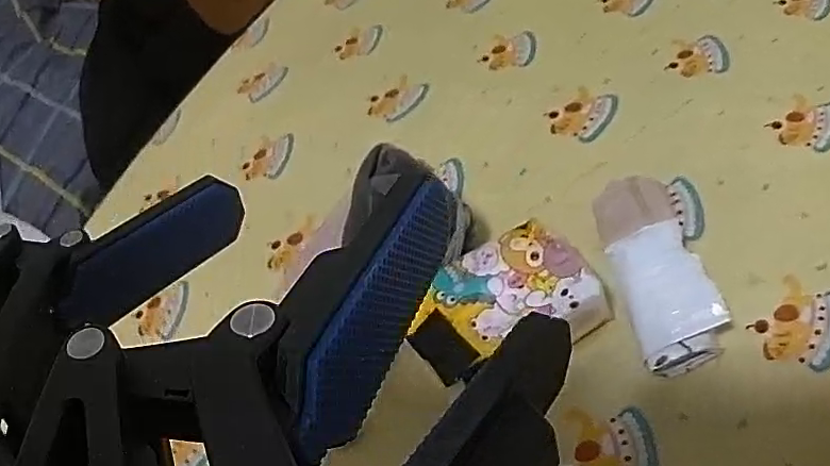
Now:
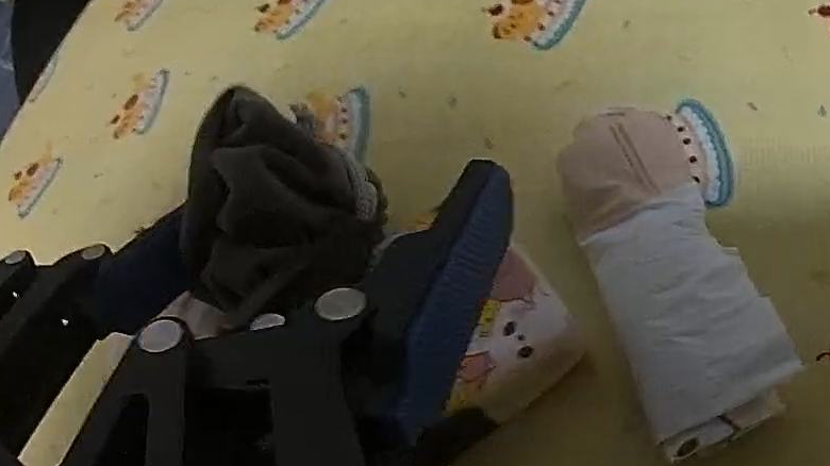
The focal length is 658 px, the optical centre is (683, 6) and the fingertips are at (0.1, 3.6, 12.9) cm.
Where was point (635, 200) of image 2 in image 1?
[641, 227]
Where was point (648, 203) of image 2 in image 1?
[648, 228]
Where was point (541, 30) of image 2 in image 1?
[584, 129]
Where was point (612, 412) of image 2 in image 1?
[620, 349]
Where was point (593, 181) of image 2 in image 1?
[615, 215]
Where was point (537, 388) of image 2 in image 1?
[581, 331]
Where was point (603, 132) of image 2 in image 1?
[623, 188]
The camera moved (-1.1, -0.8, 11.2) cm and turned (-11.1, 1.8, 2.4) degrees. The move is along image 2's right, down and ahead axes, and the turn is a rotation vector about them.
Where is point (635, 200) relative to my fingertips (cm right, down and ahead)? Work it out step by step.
In image 1: (641, 227)
Lens distortion: small
Corrected for the turn = (641, 227) rotated by (11.1, -1.8, -2.4) degrees = (629, 94)
Shift in y = 94 - 200 = -106 px
Pixels from centre = 94 - 6 = 88 px
Depth = (focal length * move down - pixels from centre * move ahead) / shift = (658 * (-0.8) - 88 * 11.2) / (-106) = (-526.4 - 985.6) / (-106) = -1512 / (-106) = 14.3 cm
Right of the camera = (x - centre x) * depth / focal length = (635 - 683) * 14.3 / 658 = -1.0 cm
Down from the camera = (y - centre y) * depth / focal length = (200 - 6) * 14.3 / 658 = 4.2 cm
From the fingertips = (right, down, depth) - fingertips = (-1.0, 4.2, 14.3) - (0.1, 3.6, 12.9) = (-1.1, 0.6, 1.4) cm
Between the fingers? maybe
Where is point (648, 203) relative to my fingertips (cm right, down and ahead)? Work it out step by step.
In image 1: (648, 228)
Lens distortion: small
Corrected for the turn = (648, 228) rotated by (11.1, -1.8, -2.4) degrees = (636, 95)
Shift in y = 95 - 203 = -108 px
Pixels from centre = 95 - 6 = 89 px
Depth = (focal length * move down - pixels from centre * move ahead) / shift = (658 * (-0.8) - 89 * 11.2) / (-108) = (-526.4 - 996.8) / (-108) = -1523.2 / (-108) = 14.1 cm
Right of the camera: about -0.8 cm
Down from the camera: about 4.4 cm
From the fingertips = (right, down, depth) - fingertips = (-0.8, 4.4, 14.1) - (0.1, 3.6, 12.9) = (-0.9, 0.8, 1.2) cm
Between the fingers? maybe
